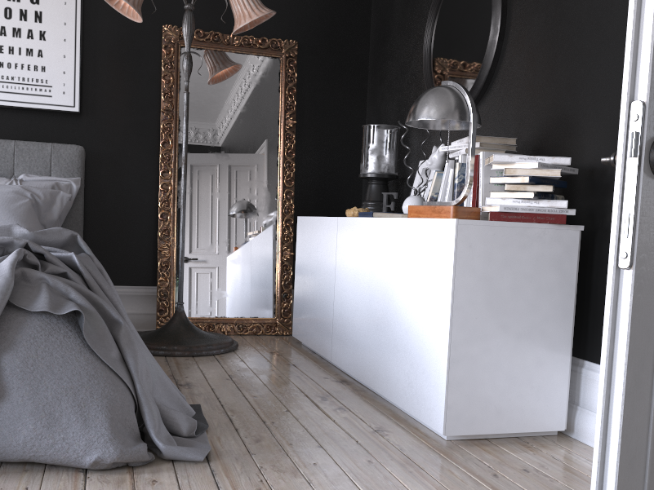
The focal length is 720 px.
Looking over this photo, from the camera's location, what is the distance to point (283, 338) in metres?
5.21

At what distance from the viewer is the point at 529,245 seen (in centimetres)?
284

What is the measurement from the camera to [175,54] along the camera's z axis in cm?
521

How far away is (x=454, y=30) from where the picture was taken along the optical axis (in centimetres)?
423

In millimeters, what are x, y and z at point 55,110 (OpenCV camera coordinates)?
(-1853, -915, 5004)

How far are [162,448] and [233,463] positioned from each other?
9.6 inches

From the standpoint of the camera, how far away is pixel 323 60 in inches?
220

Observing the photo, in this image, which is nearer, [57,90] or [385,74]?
[57,90]

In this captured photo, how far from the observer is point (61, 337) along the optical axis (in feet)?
8.17

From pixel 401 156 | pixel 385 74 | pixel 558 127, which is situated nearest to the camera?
pixel 558 127

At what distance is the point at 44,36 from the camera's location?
16.3 ft

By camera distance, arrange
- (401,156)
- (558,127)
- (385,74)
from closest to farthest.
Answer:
(558,127)
(401,156)
(385,74)

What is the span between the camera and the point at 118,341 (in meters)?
2.66

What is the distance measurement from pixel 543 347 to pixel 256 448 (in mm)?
1202

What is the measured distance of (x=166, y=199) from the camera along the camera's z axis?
5141 mm

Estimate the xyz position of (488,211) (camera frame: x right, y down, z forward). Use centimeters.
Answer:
(66, -14, 298)

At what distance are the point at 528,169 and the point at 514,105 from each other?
0.86 m

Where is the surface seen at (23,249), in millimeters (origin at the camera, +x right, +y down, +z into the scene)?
(-1105, 19, 2643)

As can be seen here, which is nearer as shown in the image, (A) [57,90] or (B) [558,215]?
(B) [558,215]

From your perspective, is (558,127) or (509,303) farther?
(558,127)

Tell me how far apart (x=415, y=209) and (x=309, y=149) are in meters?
2.57

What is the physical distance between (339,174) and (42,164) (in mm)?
2147

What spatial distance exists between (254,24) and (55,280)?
284cm
